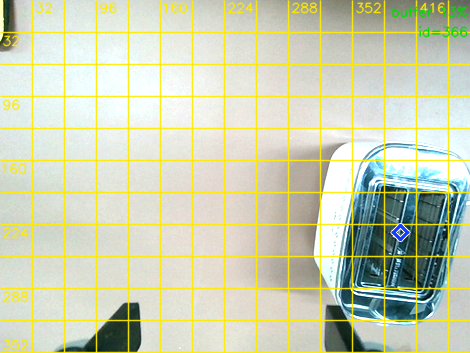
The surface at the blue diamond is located 12.8 in from the end effector's fingertips.
